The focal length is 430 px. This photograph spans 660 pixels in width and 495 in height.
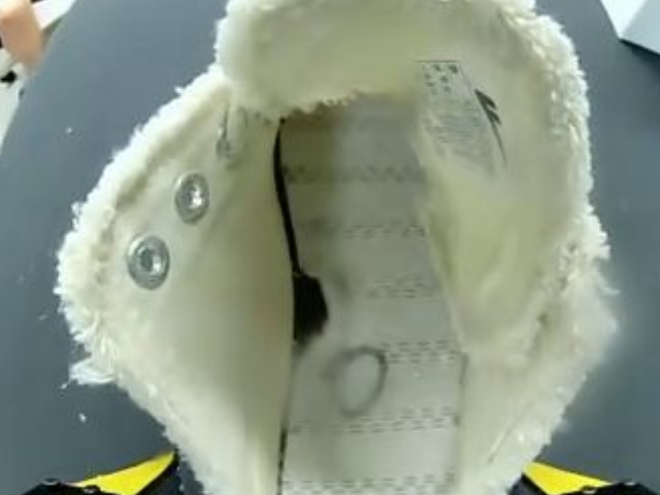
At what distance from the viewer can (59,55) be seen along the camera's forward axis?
220 mm

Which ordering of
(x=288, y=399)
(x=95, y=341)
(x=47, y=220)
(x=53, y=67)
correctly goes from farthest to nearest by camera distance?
(x=53, y=67) → (x=47, y=220) → (x=288, y=399) → (x=95, y=341)

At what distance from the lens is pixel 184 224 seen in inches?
3.50

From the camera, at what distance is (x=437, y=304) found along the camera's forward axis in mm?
160

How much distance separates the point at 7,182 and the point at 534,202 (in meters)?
0.25

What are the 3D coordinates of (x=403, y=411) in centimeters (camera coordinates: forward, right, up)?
(14.2, 2.6, -5.8)

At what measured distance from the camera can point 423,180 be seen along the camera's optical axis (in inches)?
6.95

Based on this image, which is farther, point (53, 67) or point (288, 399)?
point (53, 67)

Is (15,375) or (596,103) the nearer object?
(15,375)

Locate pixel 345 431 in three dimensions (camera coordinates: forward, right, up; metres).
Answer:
(0.139, 0.005, -0.064)

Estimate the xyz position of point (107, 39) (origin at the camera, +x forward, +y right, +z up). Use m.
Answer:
(0.219, -0.138, 0.136)

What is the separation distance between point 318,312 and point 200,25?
0.18 metres

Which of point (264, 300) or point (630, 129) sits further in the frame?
point (630, 129)

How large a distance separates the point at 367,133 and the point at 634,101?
168mm

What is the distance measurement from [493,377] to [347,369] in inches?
2.93

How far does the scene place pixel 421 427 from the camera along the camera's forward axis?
0.14m

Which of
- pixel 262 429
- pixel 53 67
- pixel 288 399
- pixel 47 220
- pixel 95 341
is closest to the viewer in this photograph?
pixel 95 341

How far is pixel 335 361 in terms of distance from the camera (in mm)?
149

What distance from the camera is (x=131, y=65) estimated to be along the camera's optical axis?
20.8cm

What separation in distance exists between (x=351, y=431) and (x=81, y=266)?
0.11 m

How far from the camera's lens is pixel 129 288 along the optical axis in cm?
7.7

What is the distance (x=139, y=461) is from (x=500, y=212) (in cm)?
15.9

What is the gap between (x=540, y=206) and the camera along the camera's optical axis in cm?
6.3
